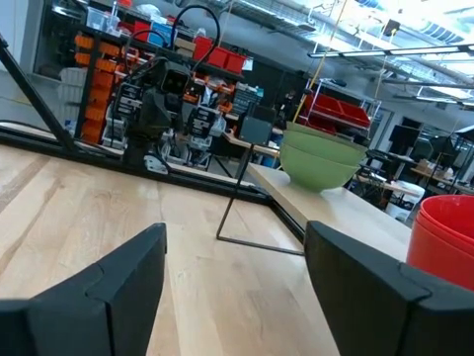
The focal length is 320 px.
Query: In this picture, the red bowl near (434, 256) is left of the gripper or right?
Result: Right
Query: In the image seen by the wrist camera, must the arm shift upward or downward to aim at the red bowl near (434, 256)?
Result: Down
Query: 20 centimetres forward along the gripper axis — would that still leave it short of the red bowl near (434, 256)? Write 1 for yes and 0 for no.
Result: 0
